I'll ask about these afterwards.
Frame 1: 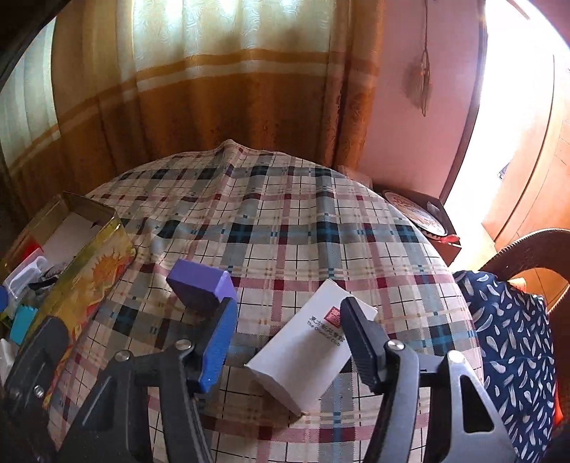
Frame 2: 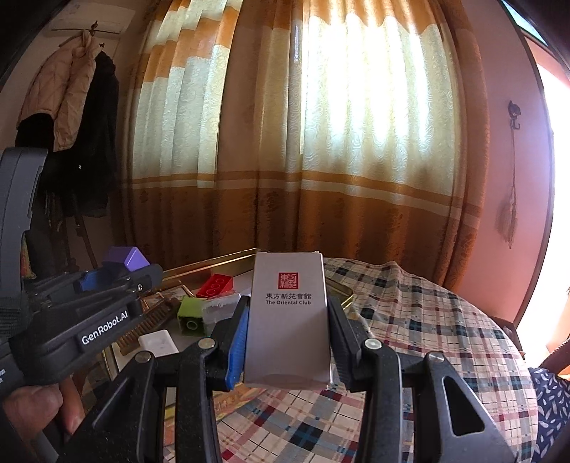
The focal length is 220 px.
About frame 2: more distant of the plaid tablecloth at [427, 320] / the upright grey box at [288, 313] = the plaid tablecloth
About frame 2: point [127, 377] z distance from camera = 2.0 inches
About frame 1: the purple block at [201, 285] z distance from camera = 4.7 inches
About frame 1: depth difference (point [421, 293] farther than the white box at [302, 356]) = 1.7 inches
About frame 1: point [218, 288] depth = 4.7 inches
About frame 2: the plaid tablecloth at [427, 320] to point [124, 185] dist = 66.6 inches
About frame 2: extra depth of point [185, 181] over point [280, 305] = 32.9 inches
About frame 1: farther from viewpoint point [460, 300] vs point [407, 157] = point [407, 157]
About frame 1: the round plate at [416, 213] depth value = 24.3 inches
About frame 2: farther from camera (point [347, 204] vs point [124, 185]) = point [124, 185]
